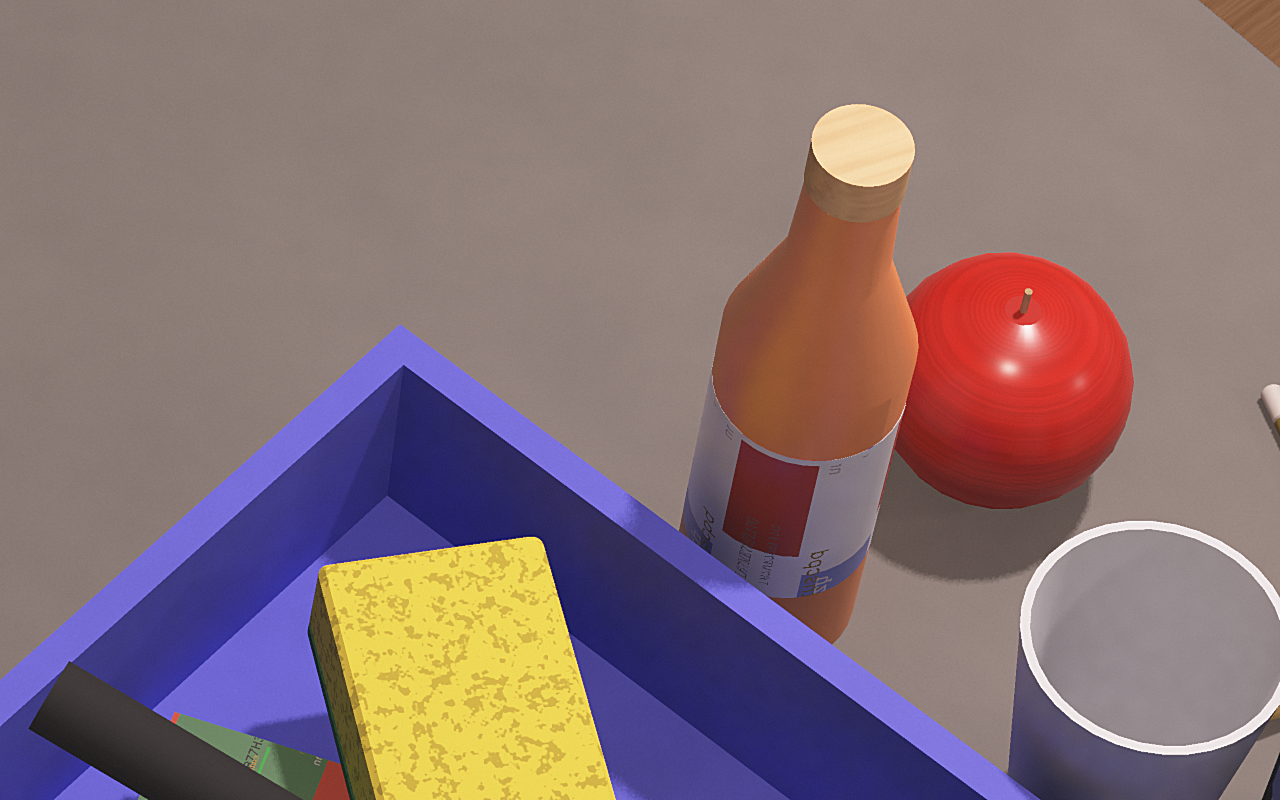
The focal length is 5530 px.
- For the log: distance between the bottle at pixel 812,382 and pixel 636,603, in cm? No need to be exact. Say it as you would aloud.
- Eleven centimetres.
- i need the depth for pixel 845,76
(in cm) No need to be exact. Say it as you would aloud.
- One hundred ninety centimetres.
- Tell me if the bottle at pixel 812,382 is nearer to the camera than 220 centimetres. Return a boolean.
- True
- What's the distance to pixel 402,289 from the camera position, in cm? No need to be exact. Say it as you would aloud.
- One hundred eighty-three centimetres.
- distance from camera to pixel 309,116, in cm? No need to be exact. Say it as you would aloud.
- One hundred eighty-seven centimetres.
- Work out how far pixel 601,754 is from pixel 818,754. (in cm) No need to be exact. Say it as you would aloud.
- Eight centimetres.
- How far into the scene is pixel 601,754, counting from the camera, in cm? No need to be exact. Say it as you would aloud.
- One hundred sixty-five centimetres.
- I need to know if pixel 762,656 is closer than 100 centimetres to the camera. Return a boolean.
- False
